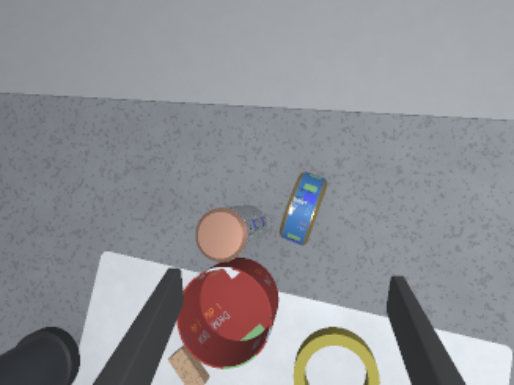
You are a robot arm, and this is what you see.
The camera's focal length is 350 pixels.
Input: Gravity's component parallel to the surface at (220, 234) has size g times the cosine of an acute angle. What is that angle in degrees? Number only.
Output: 90
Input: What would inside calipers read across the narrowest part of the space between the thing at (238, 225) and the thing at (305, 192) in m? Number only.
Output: 0.022
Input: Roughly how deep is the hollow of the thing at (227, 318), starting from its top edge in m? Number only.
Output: 0.068
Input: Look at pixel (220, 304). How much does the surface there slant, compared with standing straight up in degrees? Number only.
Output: 90
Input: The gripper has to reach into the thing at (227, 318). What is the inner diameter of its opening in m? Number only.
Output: 0.105
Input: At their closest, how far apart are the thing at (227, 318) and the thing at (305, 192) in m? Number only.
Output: 0.051
